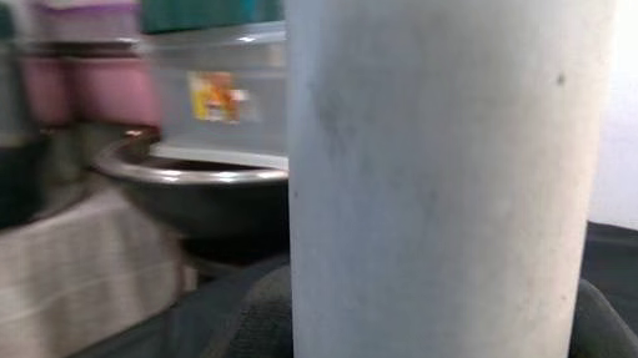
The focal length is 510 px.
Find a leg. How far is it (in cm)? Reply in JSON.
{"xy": [441, 218], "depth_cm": 5.1}
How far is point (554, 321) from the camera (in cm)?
5.7
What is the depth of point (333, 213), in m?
0.05
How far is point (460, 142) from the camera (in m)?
0.05
